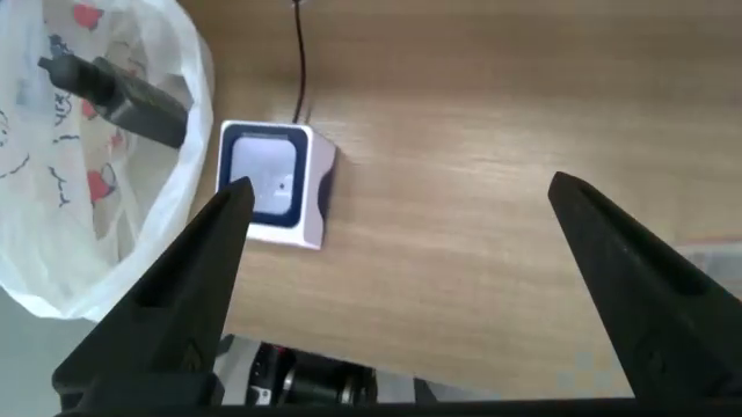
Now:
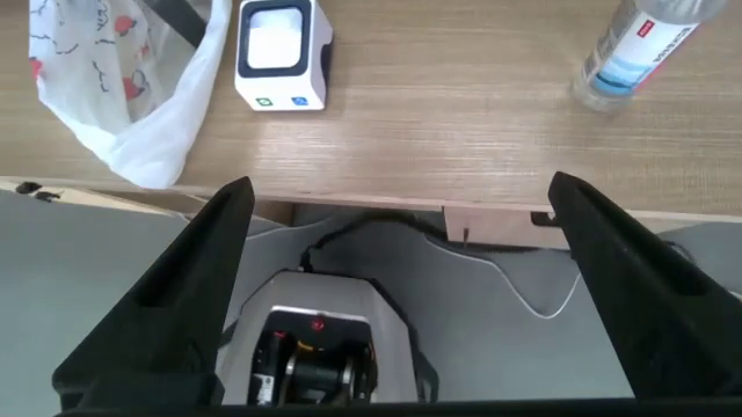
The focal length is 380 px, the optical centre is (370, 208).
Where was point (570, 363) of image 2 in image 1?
out of view
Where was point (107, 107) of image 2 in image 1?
[65, 228]
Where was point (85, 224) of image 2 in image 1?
hidden
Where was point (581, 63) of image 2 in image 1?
hidden
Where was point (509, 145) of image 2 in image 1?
[543, 329]
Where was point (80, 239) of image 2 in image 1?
hidden
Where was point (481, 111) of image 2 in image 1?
[512, 279]
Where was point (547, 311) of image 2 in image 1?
hidden
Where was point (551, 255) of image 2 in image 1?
hidden
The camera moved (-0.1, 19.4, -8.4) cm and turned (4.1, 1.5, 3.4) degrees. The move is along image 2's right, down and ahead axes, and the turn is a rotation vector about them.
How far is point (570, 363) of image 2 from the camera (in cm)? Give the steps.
In image 1: out of view, so can't triangulate
Depth by eye ≈ 101.4 cm
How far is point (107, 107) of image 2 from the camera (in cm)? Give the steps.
In image 1: (65, 228)
Lens distortion: small
Without the rotation = (65, 228) rotated by (-4.1, -1.5, -3.4) degrees = (48, 275)
Shift in y = 275 − 107 = 168 px
Pixels from centre = 275 − 208 = 67 px
Depth = (focal length × move down − pixels from centre × move ahead) ÷ shift = (380 × 19.4 − 67 × (-8.4)) ÷ 168 = (7372 − (-562.8)) ÷ 168 = 7934.8 ÷ 168 = 47.2 cm
